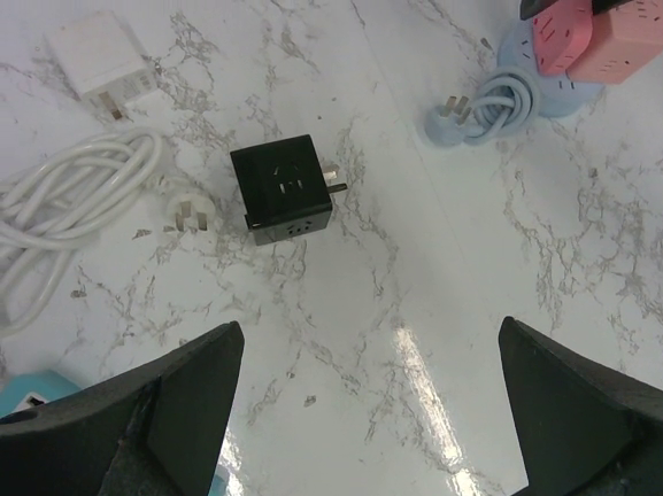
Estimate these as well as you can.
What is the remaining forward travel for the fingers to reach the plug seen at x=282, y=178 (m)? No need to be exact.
Close to 0.17 m.

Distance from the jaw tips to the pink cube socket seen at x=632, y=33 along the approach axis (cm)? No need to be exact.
The pink cube socket seen at x=632, y=33 is 30 cm ahead.

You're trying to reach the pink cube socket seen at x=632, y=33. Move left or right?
Right for the pink cube socket seen at x=632, y=33.

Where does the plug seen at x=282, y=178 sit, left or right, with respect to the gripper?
I'd say left.

